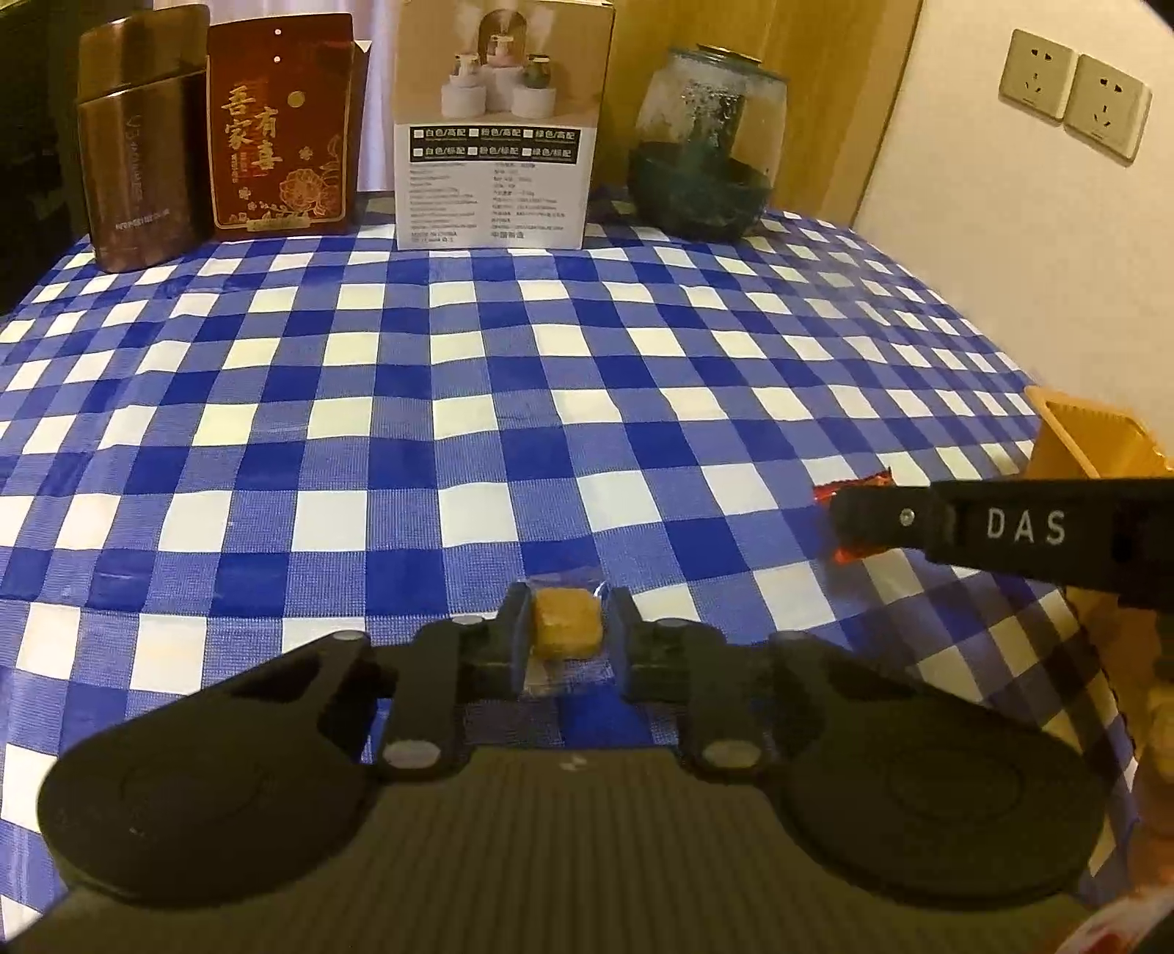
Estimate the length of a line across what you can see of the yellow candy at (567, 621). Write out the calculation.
Physical size ≈ 2.0 cm
Opposite edges: (567, 587), (567, 660)
Apparent size = 660 - 587 = 73 px
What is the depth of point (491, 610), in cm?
16.8
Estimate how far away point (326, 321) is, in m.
0.266
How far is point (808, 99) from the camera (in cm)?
44.3
